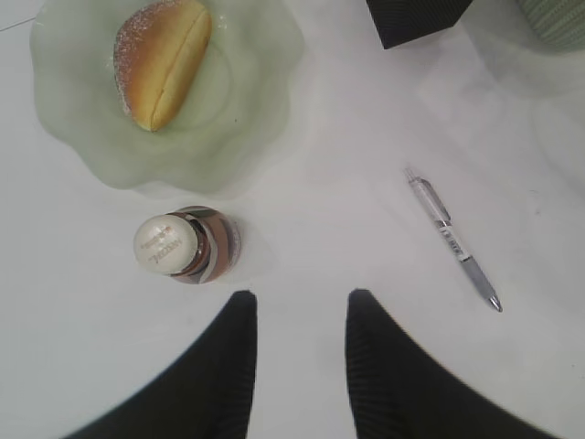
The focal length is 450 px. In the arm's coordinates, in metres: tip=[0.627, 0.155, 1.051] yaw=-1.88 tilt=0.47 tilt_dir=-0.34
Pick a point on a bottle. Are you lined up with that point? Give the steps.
Bottle: pixel (189, 244)
Going straight down, the gripper lands at: (291, 271)
Error right in the picture ≈ -0.056 m
Error up in the picture ≈ 0.022 m
Picture right, in the arm's axes = (cos(yaw), sin(yaw)) = (cos(-1.88), sin(-1.88)) = (-0.304, -0.953)
Picture up, in the arm's axes = (-sin(yaw), cos(yaw)) = (0.953, -0.304)
Move = error right × picture right + error up × picture up = -0.056 × (-0.304, -0.953) + 0.022 × (0.953, -0.304) = (0.038, 0.047) m
New position = tip + move = (0.627, 0.155) + (0.038, 0.047) = (0.665, 0.202) m
Distance to move = √(0.038² + 0.047²) = 0.060 m
Lined up (within 0.02 m)? 0.060 ≥ 0.02, so no
